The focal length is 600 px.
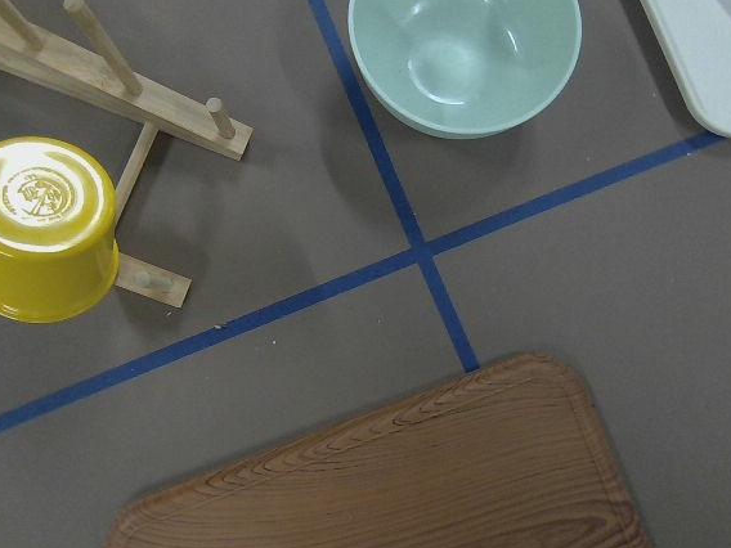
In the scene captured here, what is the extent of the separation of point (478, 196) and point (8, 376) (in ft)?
1.025

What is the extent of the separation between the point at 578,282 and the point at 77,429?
32.3cm

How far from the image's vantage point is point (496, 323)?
1.243 feet

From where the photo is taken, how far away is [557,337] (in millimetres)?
380

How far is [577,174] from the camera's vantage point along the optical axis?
1.285 feet

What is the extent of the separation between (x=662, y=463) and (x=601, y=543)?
6.3 centimetres

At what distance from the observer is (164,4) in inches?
15.35

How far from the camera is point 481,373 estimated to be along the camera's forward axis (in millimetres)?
365

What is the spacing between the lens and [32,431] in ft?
1.174

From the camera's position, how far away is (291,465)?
352mm

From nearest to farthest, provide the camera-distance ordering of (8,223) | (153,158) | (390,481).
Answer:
(8,223)
(390,481)
(153,158)

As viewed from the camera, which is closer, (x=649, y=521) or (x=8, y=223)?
(x=8, y=223)

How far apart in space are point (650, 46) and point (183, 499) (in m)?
0.416

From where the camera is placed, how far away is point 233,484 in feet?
1.147

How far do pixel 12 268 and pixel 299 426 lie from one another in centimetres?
18.2

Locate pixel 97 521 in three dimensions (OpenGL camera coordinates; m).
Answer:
(-0.159, -0.147, -0.354)

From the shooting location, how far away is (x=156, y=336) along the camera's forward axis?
368 mm

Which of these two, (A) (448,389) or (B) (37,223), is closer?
(B) (37,223)

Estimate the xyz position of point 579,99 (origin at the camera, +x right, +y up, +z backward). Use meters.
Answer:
(0.142, 0.116, -0.397)

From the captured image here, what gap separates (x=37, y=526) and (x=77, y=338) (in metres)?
0.112

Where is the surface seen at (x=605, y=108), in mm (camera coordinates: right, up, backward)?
(159, 110, -397)

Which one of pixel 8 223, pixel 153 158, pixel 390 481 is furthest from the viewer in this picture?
pixel 153 158
